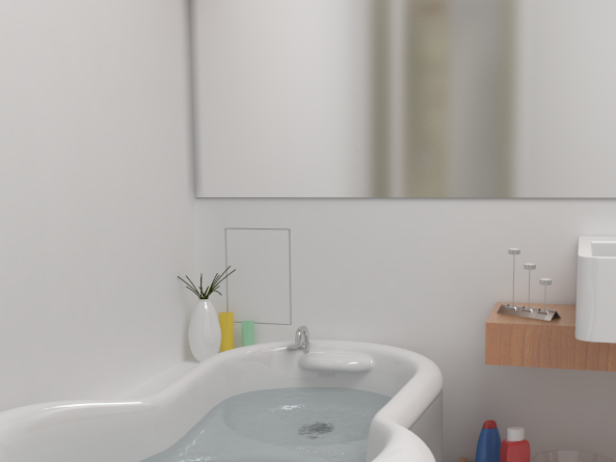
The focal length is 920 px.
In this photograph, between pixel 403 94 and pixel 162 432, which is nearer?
pixel 162 432

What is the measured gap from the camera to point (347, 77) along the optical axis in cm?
303

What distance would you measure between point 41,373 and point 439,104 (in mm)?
1488

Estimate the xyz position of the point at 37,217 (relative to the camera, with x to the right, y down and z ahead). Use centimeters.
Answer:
(-67, -3, 227)

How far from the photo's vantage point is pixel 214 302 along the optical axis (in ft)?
10.7

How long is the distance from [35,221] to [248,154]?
1031mm

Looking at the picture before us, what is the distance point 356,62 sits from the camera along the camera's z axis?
302 centimetres

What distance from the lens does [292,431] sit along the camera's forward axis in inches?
99.5

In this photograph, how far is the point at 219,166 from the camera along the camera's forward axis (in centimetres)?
318

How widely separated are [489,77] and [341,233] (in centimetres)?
68

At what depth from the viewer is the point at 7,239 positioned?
2.15 meters

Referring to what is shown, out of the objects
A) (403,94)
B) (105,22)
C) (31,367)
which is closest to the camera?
(31,367)

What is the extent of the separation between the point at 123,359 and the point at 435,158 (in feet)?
3.83

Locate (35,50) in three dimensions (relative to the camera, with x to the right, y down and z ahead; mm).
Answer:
(-667, -442, 2267)

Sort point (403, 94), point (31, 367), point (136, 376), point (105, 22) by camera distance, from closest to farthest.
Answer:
point (31, 367) → point (105, 22) → point (136, 376) → point (403, 94)

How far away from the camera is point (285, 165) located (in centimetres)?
312

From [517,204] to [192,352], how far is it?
117 cm

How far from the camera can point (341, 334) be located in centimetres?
313

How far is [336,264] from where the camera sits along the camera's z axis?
10.2 feet

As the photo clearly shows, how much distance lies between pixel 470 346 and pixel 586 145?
2.38ft

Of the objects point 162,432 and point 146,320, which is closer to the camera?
point 162,432

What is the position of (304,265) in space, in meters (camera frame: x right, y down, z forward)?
(-0.01, 0.12, 3.14)
